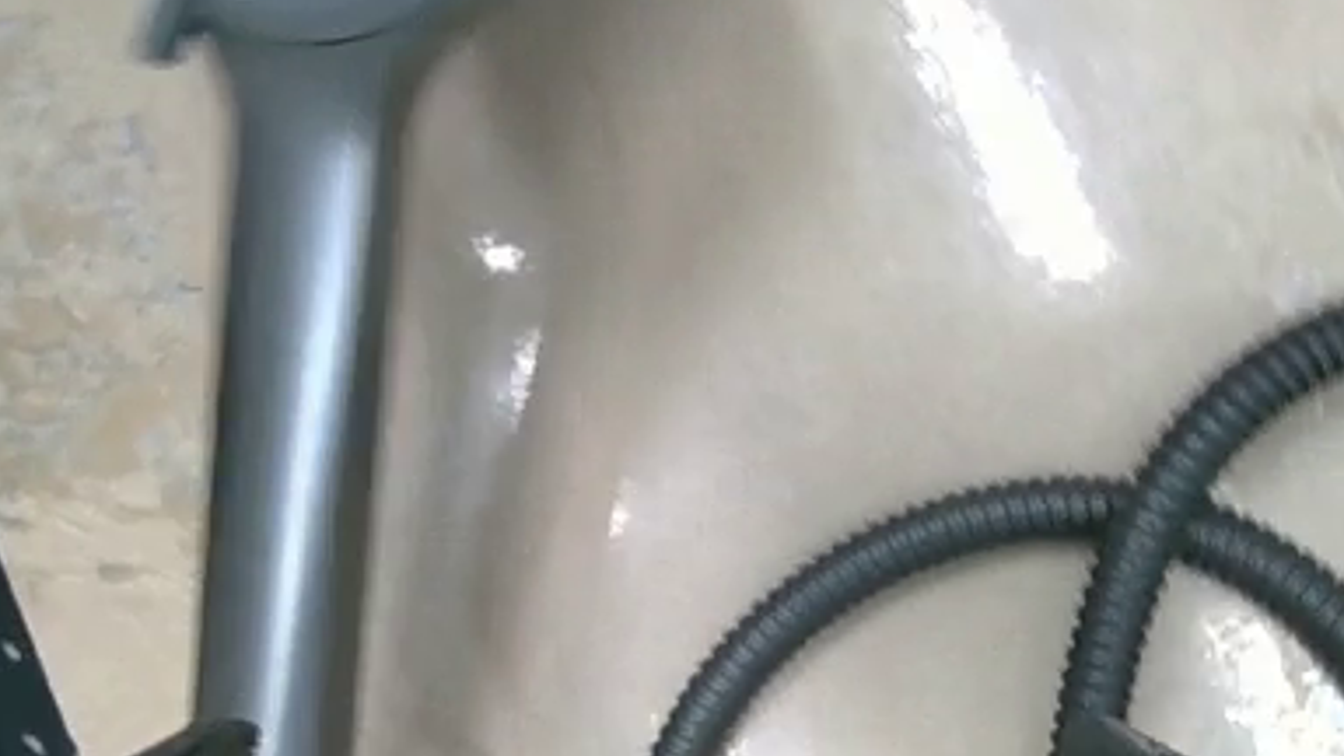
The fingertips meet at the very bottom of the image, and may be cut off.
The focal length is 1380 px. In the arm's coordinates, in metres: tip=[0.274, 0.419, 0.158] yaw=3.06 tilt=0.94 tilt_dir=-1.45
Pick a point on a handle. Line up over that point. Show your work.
Handle: at (313, 106)
Going straight down, the gripper lands at: (839, 690)
Error right in the image ≈ -0.071 m
Error up in the image ≈ 0.097 m
Image right, in the arm's axes = (cos(yaw), sin(yaw)) = (cos(3.06), sin(3.06)) = (-0.997, 0.082)
Image up, in the arm's axes = (-sin(yaw), cos(yaw)) = (-0.082, -0.997)
Move = error right · image right + error up · image up = -0.071 · (-0.997, 0.082) + 0.097 · (-0.082, -0.997) = (0.063, -0.103) m
New position = tip + move = (0.274, 0.419) + (0.063, -0.103) = (0.337, 0.316) m
Distance to move = √(0.063² + (-0.103)²) = 0.121 m
Lined up before moving (within 0.02 m)? 0.121 ≥ 0.02, so no
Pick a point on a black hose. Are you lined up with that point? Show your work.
Black hose: at (1153, 523)
Going straight down, the gripper lands at: (839, 690)
Error right in the image ≈ 0.061 m
Error up in the image ≈ 0.032 m
Image right, in the arm's axes = (cos(yaw), sin(yaw)) = (cos(3.06), sin(3.06)) = (-0.997, 0.082)
Image up, in the arm's axes = (-sin(yaw), cos(yaw)) = (-0.082, -0.997)
Move = error right · image right + error up · image up = 0.061 · (-0.997, 0.082) + 0.032 · (-0.082, -0.997) = (-0.063, -0.027) m
New position = tip + move = (0.274, 0.419) + (-0.063, -0.027) = (0.211, 0.392) m
Distance to move = √((-0.063)² + (-0.027)²) = 0.069 m
Lined up (within 0.02 m)? 0.069 ≥ 0.02, so no
